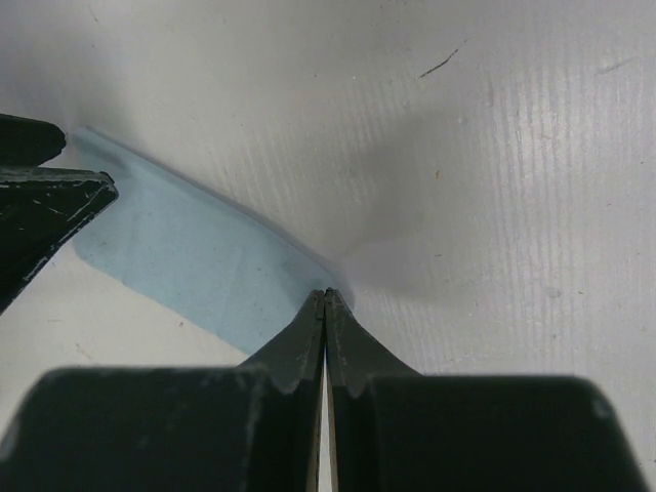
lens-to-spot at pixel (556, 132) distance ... 12.8 cm.
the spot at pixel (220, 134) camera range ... 15.9 cm.
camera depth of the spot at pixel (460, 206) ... 14.3 cm.
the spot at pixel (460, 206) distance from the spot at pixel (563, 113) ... 4.2 cm.
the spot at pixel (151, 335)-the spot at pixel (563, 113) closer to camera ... The spot at pixel (563, 113).
